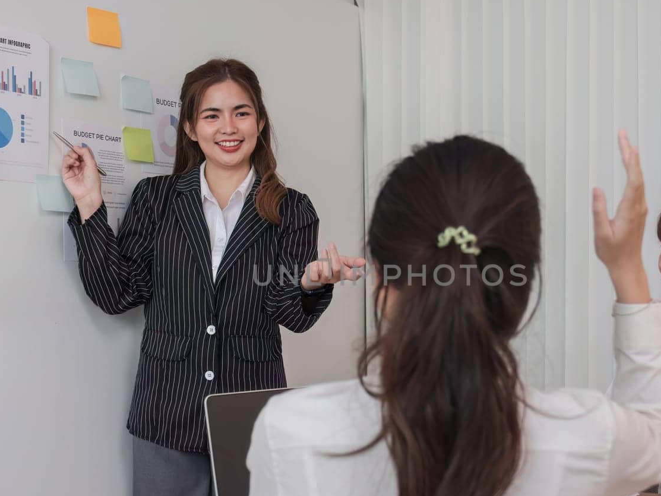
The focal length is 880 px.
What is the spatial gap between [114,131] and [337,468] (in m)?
1.89

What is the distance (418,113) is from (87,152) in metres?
1.77

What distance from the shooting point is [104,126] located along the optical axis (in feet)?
8.66

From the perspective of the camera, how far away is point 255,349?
2524mm

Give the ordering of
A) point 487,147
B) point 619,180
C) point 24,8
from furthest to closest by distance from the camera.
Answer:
point 619,180
point 24,8
point 487,147

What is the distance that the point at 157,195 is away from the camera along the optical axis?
101 inches

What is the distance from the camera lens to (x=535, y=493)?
982 mm

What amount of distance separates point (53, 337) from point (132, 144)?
0.64m

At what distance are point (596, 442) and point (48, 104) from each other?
1.94m

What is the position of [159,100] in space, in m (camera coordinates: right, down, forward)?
(-0.54, -0.47, 2.84)

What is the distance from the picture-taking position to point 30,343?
7.88 feet

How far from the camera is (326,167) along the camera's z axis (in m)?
3.71

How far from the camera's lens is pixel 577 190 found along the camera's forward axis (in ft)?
11.5

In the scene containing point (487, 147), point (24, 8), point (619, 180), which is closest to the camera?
point (487, 147)

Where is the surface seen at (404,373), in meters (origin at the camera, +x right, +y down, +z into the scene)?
(0.08, 0.14, 0.97)

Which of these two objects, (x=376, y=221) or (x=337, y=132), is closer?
(x=376, y=221)

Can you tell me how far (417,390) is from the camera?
0.96 meters

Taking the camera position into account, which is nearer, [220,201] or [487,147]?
[487,147]

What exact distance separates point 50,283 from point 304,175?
1342mm

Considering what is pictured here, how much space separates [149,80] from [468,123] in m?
1.49

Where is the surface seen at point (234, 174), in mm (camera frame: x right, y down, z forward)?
(-285, -217, 2646)

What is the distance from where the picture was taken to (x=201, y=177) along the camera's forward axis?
261cm
